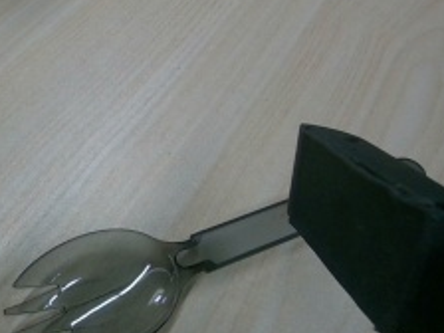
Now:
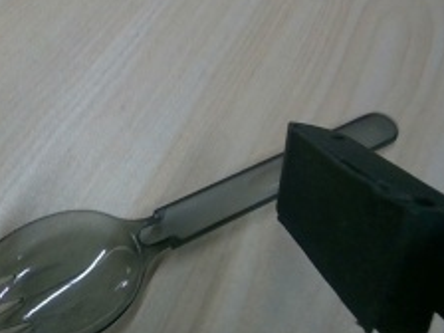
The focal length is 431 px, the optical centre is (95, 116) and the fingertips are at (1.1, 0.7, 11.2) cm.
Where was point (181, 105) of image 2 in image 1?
[218, 138]
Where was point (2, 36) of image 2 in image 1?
[53, 61]
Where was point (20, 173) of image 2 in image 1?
[66, 190]
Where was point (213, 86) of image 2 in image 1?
[248, 121]
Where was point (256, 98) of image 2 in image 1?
[289, 135]
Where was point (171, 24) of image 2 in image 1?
[211, 60]
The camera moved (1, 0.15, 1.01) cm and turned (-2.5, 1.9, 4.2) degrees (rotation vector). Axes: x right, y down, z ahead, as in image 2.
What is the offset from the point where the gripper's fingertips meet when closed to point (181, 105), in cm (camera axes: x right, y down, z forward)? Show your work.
Match in image 1: (218, 138)
Lens distortion: small
Corrected for the turn = (218, 138) rotated by (2.5, -1.9, -4.2) degrees = (203, 111)
Disparity in x = 203 − 181 = 22 px
Pixels from centre = 203 − 95 = 108 px
Depth = (focal length × move right − pixels from centre × move ahead) ÷ disparity = (431 × 1 − 108 × 1.01) ÷ 22 = (431 − 109.08) ÷ 22 = 321.92 ÷ 22 = 14.6 cm
Right of the camera = (x − centre x) × depth ÷ focal length = (181 − 95) × 14.6 ÷ 431 = 2.9 cm
Down from the camera = (y − centre y) × depth ÷ focal length = (105 − 116) × 14.6 ÷ 431 = -0.4 cm
Offset = (right, down, depth) − fingertips = (2.9, -0.4, 14.6) − (1.1, 0.7, 11.2) = (1.8, -1.1, 3.4) cm
Between the fingers? no
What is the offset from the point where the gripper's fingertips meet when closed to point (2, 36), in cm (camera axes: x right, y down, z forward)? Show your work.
Match in image 1: (53, 61)
Lens distortion: small
Corrected for the turn = (53, 61) rotated by (2.5, -1.9, -4.2) degrees = (34, 45)
Disparity in x = 34 − 2 = 32 px
Pixels from centre = 34 − 95 = -61 px
Depth = (focal length × move right − pixels from centre × move ahead) ÷ disparity = (431 × 1 − (-61) × 1.01) ÷ 32 = (431 − (-61.61)) ÷ 32 = 492.61 ÷ 32 = 15.4 cm
Right of the camera = (x − centre x) × depth ÷ focal length = (2 − 95) × 15.4 ÷ 431 = -3.3 cm
Down from the camera = (y − centre y) × depth ÷ focal length = (36 − 116) × 15.4 ÷ 431 = -2.9 cm
Offset = (right, down, depth) − fingertips = (-3.3, -2.9, 15.4) − (1.1, 0.7, 11.2) = (-4.4, -3.6, 4.2) cm
Between the fingers? no
